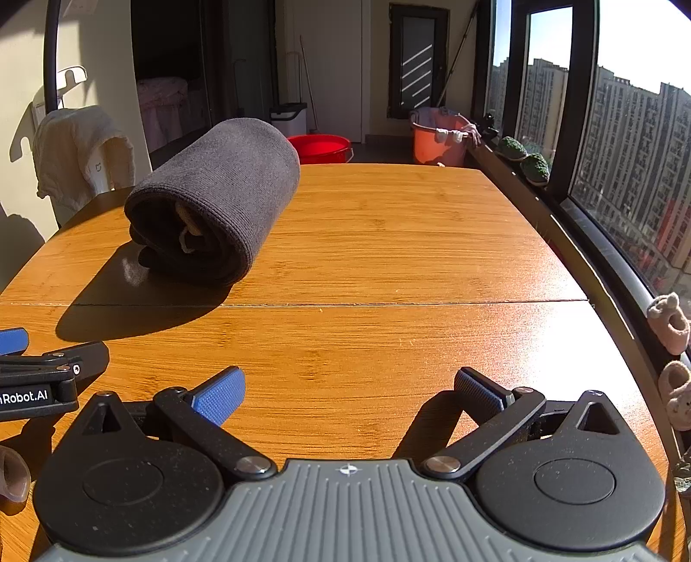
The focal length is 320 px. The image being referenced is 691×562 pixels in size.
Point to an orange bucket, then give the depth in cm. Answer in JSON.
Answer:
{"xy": [439, 141], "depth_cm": 165.9}

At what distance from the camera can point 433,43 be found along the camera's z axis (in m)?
1.720

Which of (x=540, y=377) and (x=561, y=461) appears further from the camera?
(x=540, y=377)

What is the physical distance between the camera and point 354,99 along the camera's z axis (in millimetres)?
2025

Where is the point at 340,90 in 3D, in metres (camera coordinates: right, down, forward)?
(-0.063, -1.448, 1.970)

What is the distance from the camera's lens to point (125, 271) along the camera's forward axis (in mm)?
223

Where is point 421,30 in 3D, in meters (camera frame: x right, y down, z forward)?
(0.508, -1.851, 1.657)

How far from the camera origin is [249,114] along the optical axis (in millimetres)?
1789

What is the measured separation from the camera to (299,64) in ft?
6.006

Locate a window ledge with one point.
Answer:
(605, 260)

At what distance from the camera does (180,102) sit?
1574 millimetres

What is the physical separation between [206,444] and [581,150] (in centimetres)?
135.6

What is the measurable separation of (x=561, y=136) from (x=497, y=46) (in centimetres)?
131.3

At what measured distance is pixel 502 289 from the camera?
0.677 feet

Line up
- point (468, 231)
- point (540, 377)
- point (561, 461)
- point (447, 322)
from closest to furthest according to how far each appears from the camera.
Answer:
point (561, 461) < point (540, 377) < point (447, 322) < point (468, 231)

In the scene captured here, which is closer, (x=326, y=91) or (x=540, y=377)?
(x=540, y=377)

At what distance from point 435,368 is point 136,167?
0.988m

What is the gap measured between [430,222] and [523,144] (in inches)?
62.91

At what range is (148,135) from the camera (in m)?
1.423
